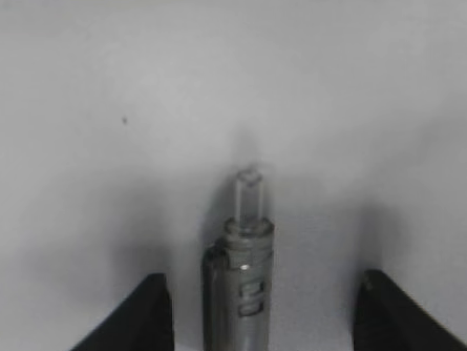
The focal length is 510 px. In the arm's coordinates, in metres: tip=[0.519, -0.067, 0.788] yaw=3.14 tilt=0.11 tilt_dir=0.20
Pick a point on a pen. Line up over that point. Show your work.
Pen: at (243, 336)
Spot straight below the gripper: (260, 286)
Gap right in the image ≈ -0.002 m
Gap up in the image ≈ -0.006 m
Image right, in the arm's axes = (cos(yaw), sin(yaw)) = (cos(3.14), sin(3.14)) = (-1.000, 0.002)
Image up, in the arm's axes = (-sin(yaw), cos(yaw)) = (-0.002, -1.000)
Move = gap right · image right + gap up · image up = -0.002 · (-1.000, 0.002) + (-0.006) · (-0.002, -1.000) = (0.002, 0.006) m
New position = tip + move = (0.519, -0.067) + (0.002, 0.006) = (0.521, -0.061) m
Length of the move = √(0.002² + 0.006²) = 0.006 m
Already lined up (within 0.02 m)? 0.006 < 0.02, so yes
